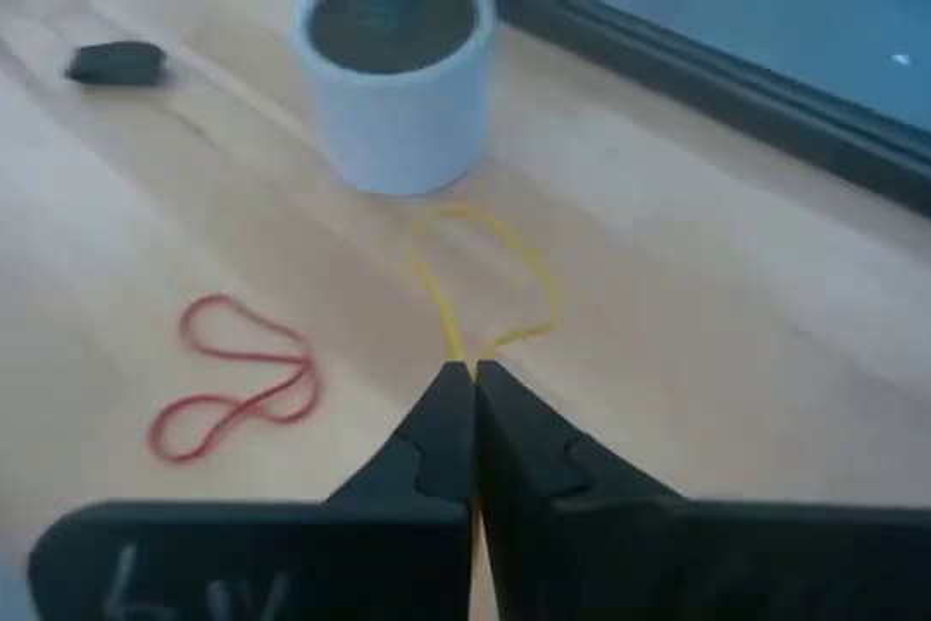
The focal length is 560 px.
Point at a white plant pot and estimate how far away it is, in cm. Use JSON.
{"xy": [392, 94], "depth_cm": 24.2}
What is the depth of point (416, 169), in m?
0.283
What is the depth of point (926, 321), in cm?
24.9
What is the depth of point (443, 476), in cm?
6.5
